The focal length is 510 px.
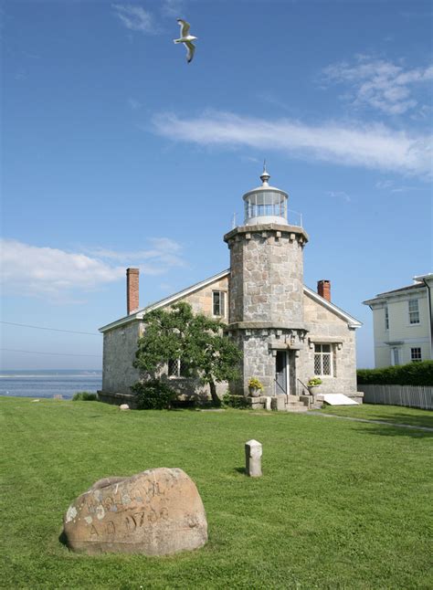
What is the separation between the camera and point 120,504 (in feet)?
18.1

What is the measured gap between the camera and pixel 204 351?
21.3 m

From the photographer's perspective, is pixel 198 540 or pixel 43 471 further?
pixel 43 471

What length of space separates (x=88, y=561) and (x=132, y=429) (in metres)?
9.46

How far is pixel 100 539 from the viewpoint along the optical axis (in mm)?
5566

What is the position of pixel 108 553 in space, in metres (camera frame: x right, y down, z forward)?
(-1.18, 2.80, 5.52)

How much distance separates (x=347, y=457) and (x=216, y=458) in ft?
9.08

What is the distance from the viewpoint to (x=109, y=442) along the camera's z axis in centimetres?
1238

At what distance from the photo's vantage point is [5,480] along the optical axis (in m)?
8.69

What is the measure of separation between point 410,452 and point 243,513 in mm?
5776

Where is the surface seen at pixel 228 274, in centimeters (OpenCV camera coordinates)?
(60, -101, 2492)

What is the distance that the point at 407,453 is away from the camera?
11.1 meters

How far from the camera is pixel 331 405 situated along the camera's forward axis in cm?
2516

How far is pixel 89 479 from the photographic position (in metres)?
8.68

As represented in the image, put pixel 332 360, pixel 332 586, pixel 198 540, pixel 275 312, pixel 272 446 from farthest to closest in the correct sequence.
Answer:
1. pixel 332 360
2. pixel 275 312
3. pixel 272 446
4. pixel 198 540
5. pixel 332 586

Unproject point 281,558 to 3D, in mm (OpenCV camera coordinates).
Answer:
(714, 2879, 5551)

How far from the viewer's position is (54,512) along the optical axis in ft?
23.1

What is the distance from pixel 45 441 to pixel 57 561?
24.7 feet

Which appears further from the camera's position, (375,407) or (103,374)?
(103,374)

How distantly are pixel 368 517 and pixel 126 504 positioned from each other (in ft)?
11.2

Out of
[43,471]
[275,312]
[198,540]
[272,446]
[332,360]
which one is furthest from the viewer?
[332,360]

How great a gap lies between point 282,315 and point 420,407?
788cm
